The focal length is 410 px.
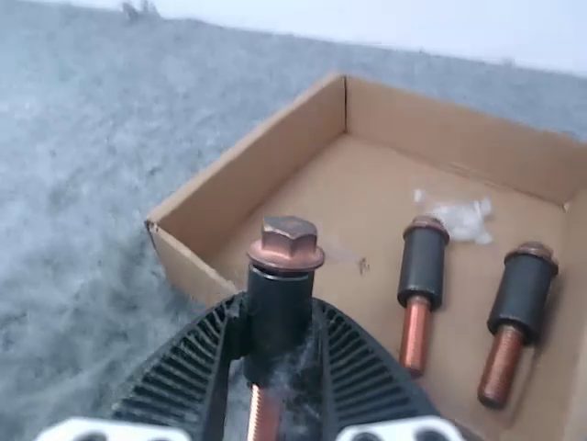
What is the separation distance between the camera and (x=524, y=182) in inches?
9.03

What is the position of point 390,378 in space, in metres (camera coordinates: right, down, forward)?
(0.019, 0.034, 0.088)

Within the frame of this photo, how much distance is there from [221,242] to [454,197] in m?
0.13

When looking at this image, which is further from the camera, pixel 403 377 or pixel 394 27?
pixel 394 27

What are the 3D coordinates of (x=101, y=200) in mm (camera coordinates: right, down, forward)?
(-114, -11, 234)

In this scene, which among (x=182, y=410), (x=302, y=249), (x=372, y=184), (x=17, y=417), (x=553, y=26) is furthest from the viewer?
(x=553, y=26)

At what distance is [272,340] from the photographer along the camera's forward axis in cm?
11.2

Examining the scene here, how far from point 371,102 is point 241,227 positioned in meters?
0.11

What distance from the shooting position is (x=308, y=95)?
0.744ft

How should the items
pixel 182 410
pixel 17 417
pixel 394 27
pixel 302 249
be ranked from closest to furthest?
pixel 182 410
pixel 302 249
pixel 17 417
pixel 394 27

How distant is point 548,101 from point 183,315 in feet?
0.94

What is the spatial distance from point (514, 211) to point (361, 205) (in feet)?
0.27

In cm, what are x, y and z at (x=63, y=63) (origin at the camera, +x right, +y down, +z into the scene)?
(-20.3, -13.3, 35.2)

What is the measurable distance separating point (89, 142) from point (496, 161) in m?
0.25

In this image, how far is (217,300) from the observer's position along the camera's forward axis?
0.17 meters

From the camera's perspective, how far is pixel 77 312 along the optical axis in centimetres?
18.7

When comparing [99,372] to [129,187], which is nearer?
[99,372]

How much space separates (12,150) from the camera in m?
0.27

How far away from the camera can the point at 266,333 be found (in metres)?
0.11

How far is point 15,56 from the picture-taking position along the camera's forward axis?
365 mm

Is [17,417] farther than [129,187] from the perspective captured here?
No

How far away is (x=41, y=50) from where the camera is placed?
37.1 cm

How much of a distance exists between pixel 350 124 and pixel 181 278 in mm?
144
